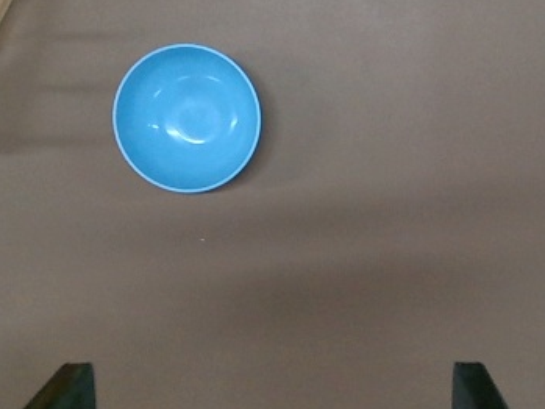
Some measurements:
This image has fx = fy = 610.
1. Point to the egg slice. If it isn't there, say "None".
None
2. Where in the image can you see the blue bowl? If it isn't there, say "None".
[186, 119]
